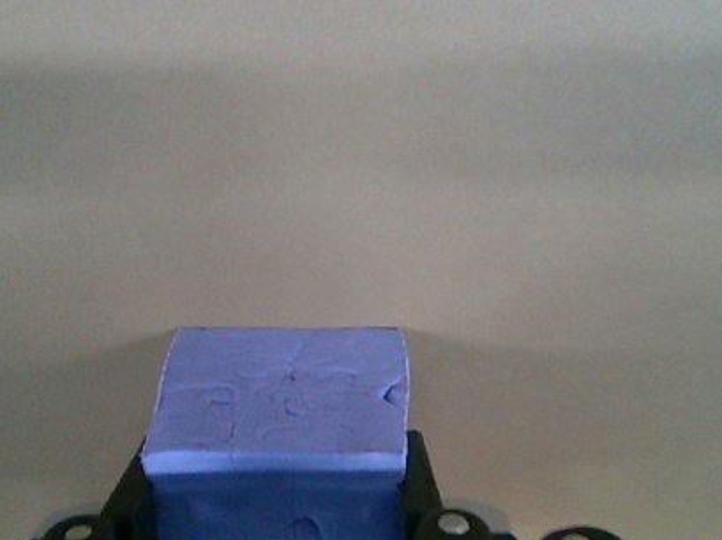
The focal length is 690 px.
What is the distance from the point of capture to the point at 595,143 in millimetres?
171

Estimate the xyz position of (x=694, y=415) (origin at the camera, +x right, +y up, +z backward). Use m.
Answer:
(0.097, -0.042, -0.206)

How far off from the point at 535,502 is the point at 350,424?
0.309ft

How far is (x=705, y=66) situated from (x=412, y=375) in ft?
0.357

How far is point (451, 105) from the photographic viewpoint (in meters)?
0.165

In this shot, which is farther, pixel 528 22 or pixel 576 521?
pixel 576 521

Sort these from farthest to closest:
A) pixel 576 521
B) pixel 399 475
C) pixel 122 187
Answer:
pixel 576 521
pixel 122 187
pixel 399 475

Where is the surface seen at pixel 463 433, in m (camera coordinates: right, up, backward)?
(0.029, -0.047, -0.203)

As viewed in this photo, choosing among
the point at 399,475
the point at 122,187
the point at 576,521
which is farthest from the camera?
the point at 576,521

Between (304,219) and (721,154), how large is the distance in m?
0.107

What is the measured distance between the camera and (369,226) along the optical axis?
176mm

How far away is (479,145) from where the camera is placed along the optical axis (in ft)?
0.555

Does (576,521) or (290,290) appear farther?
(576,521)

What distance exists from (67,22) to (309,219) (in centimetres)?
7.4

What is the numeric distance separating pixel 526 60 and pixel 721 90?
5.0cm

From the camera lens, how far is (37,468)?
0.198 m

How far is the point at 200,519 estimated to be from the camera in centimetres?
14.0

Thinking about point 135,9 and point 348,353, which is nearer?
point 135,9

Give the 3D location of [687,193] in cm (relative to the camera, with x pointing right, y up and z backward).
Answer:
(8.4, 2.0, -17.8)

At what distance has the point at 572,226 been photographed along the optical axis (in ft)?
0.590

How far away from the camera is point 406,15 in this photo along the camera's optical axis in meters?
0.156

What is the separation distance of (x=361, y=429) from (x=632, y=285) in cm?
8.9

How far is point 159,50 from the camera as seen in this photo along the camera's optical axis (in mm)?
155
